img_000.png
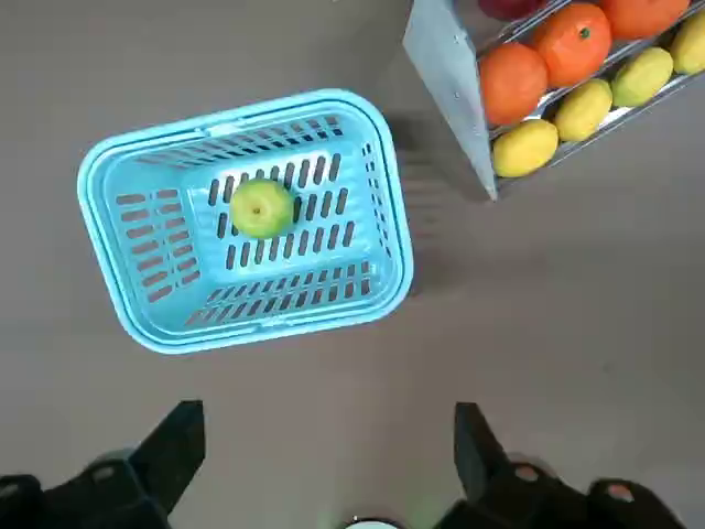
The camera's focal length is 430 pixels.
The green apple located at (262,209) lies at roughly 542 mm from the camera.
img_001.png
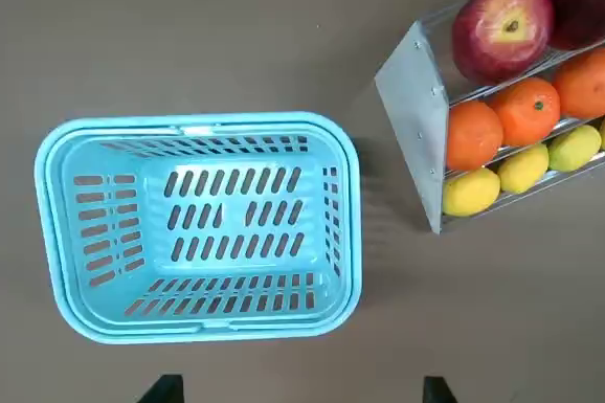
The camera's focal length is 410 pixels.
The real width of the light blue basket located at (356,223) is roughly 323 mm.
